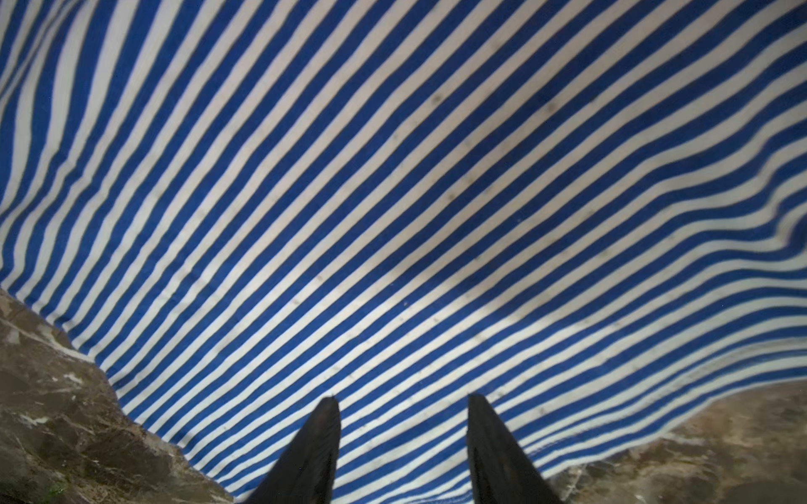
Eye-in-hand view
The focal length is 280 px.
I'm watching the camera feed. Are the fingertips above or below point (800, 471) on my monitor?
Above.
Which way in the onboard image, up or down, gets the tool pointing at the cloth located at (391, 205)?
Up.
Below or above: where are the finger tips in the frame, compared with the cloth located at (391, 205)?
Below.
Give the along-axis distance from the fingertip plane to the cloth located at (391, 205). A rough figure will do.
5 centimetres.
